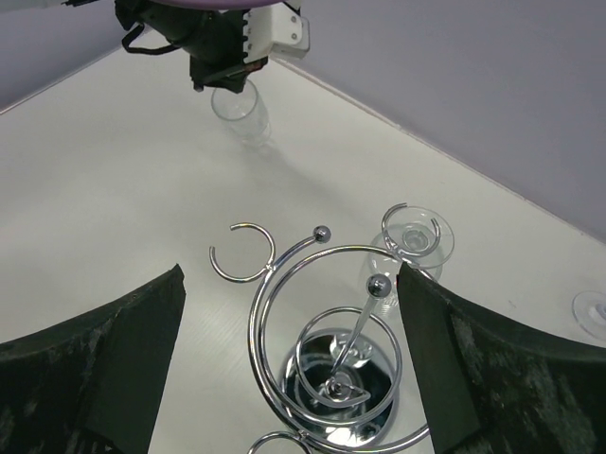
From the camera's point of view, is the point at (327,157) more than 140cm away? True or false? False
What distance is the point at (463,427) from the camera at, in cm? Approx. 8.9cm
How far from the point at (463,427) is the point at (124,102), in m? Approx. 0.768m
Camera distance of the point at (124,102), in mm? Approx. 693mm
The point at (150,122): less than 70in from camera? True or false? True
